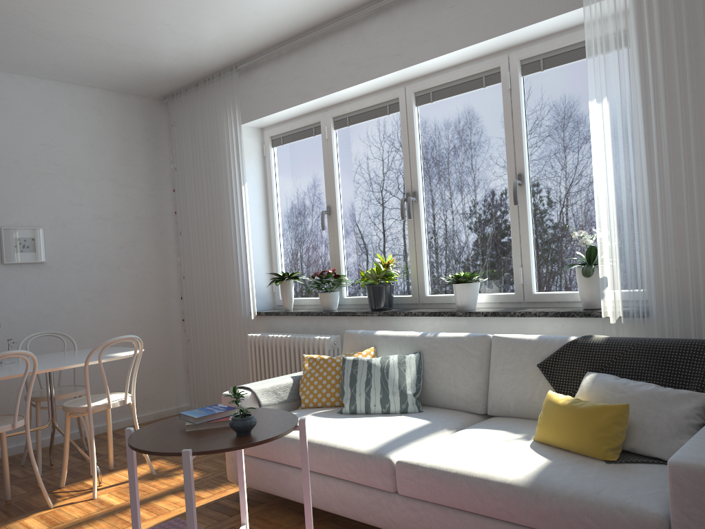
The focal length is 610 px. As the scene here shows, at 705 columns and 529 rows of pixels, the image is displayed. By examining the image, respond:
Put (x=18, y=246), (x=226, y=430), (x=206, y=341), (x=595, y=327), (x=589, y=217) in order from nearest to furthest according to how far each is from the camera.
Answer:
(x=226, y=430), (x=595, y=327), (x=589, y=217), (x=18, y=246), (x=206, y=341)

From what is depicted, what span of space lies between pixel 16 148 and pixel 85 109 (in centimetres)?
67

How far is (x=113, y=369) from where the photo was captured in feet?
17.1

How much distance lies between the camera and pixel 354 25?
4.05 meters

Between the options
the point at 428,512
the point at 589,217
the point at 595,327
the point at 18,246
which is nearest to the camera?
the point at 428,512

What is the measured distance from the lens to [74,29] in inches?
157

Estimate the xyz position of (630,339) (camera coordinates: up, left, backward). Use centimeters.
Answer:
(-28, -122, -267)

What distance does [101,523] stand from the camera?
124 inches

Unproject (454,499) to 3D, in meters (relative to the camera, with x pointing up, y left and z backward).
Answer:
(-0.85, -0.39, -2.33)

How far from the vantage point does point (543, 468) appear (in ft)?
7.29

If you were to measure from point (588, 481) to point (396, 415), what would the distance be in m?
1.19

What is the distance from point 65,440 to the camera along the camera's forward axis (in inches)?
148

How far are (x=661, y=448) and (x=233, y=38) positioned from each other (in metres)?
3.68

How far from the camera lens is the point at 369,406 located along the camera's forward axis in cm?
316

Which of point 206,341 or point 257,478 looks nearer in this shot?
point 257,478

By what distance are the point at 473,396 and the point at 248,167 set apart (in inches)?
110

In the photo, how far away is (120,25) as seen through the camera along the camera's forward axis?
3.97 meters

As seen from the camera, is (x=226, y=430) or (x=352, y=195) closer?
(x=226, y=430)

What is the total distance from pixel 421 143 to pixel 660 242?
68.6 inches

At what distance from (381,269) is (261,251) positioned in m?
1.36

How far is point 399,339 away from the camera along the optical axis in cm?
350

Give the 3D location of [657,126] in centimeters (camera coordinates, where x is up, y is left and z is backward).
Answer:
(67, -138, -276)

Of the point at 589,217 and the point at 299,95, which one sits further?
the point at 299,95
